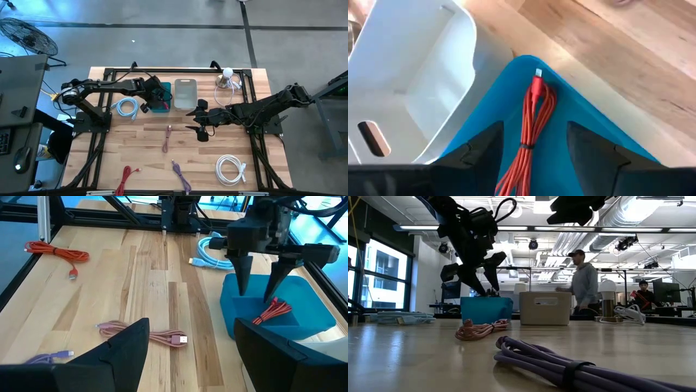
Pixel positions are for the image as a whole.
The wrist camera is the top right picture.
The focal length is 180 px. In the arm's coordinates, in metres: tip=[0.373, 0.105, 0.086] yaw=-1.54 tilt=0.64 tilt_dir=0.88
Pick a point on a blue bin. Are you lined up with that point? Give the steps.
Blue bin: at (594, 118)
Spot straight below the gripper: (574, 122)
Gap right in the image ≈ 0.019 m
Gap up in the image ≈ 0.004 m
Image right, in the arm's axes = (cos(yaw), sin(yaw)) = (cos(-1.54), sin(-1.54)) = (0.031, -1.000)
Image up, in the arm's axes = (-sin(yaw), cos(yaw)) = (1.000, 0.031)
Move = gap right × image right + gap up × image up = 0.019 × (0.031, -1.000) + 0.004 × (1.000, 0.031) = (0.005, -0.019) m
Target = tip + move = (0.373, 0.105) + (0.005, -0.019) = (0.378, 0.086) m
Length of the move = √(0.005² + (-0.019)²) = 0.01965 m
Lined up (within 0.02 m)? 0.01965 < 0.02, so yes
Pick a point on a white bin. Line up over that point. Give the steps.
White bin: at (413, 87)
Spot straight below the gripper: (574, 122)
Gap right in the image ≈ -0.250 m
Gap up in the image ≈ 0.051 m
Image right, in the arm's axes = (cos(yaw), sin(yaw)) = (cos(-1.54), sin(-1.54)) = (0.031, -1.000)
Image up, in the arm's axes = (-sin(yaw), cos(yaw)) = (1.000, 0.031)
Move = gap right × image right + gap up × image up = -0.250 × (0.031, -1.000) + 0.051 × (1.000, 0.031) = (0.043, 0.252) m
Target = tip + move = (0.373, 0.105) + (0.043, 0.252) = (0.416, 0.357) m
Length of the move = √(0.043² + 0.252²) = 0.256 m
Already lined up (within 0.02 m)? 0.256 ≥ 0.02, so no
